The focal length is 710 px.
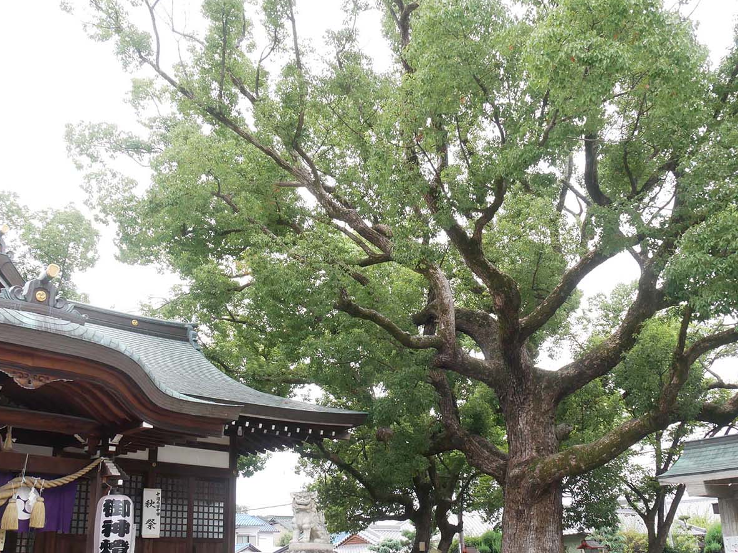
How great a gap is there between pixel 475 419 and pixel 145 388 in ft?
30.9

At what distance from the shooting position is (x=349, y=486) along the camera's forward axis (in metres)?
19.6

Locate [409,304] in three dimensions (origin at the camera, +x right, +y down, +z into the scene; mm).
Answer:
(888, 622, 15354)

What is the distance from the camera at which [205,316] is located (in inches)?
670

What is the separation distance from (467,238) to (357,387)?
3.88m

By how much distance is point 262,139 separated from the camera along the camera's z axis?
14418mm

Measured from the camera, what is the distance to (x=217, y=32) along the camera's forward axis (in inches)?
555

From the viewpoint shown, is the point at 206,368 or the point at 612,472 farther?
the point at 612,472

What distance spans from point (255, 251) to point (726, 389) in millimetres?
11593

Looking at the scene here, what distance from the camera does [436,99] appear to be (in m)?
11.0

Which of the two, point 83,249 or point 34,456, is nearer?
point 34,456

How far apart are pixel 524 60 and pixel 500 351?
5.93 m

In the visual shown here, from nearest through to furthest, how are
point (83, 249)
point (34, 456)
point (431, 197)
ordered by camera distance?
1. point (34, 456)
2. point (431, 197)
3. point (83, 249)

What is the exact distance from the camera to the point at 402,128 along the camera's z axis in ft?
39.4

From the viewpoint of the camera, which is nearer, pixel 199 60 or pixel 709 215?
pixel 709 215

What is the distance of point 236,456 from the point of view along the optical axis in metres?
12.3

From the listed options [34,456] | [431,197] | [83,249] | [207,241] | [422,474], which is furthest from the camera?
[83,249]

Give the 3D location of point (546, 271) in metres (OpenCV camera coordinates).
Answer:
(3.54, -0.10, 14.06)

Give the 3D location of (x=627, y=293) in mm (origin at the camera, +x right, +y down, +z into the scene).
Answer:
(6911, 465, 18895)

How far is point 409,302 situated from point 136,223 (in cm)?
654

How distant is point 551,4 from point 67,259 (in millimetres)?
19579

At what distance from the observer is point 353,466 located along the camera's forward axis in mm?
18458

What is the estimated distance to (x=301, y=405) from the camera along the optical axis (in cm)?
1196
